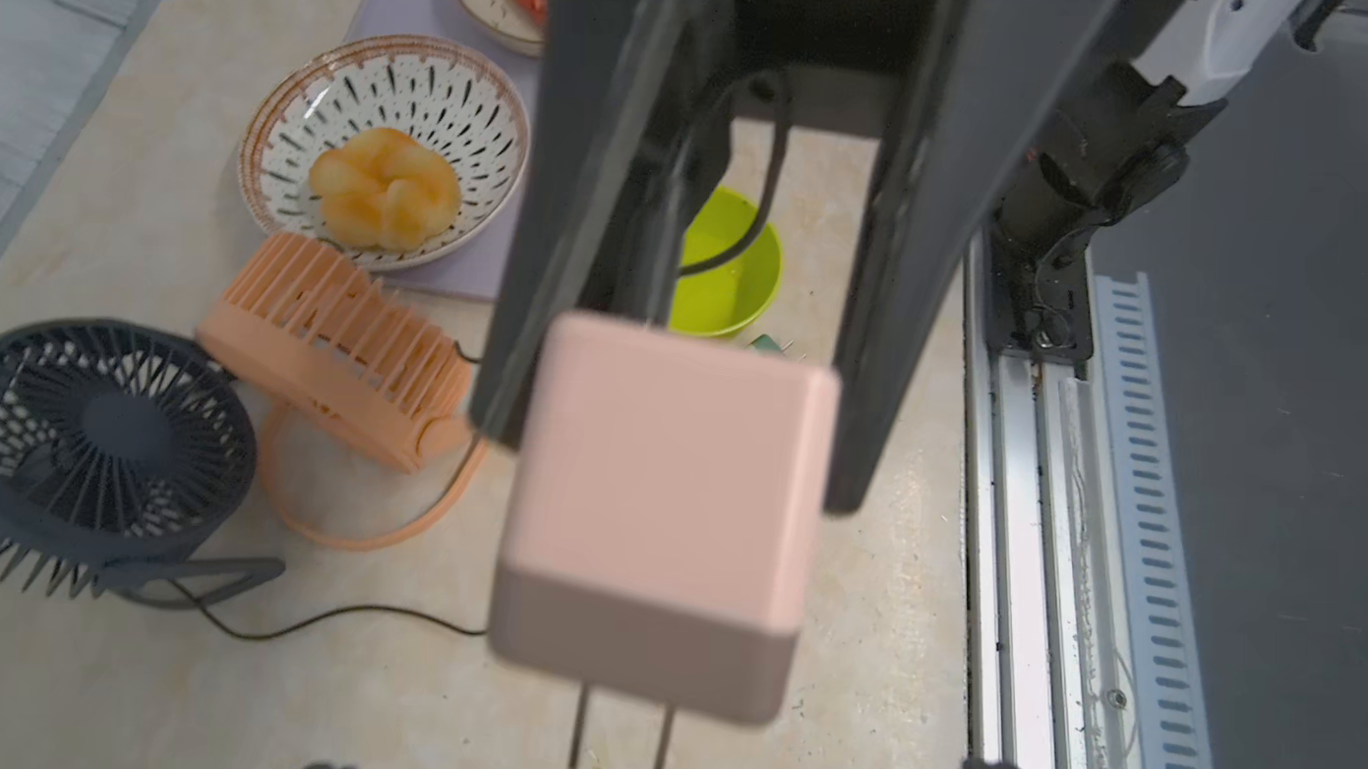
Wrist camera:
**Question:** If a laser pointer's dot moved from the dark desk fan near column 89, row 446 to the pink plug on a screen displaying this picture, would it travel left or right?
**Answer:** Right.

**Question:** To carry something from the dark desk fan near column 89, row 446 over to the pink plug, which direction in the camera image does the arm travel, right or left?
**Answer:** Right.

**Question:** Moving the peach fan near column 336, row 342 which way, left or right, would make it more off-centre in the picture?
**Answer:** Left.

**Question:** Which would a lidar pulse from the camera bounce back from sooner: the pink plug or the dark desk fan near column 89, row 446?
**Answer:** The pink plug.

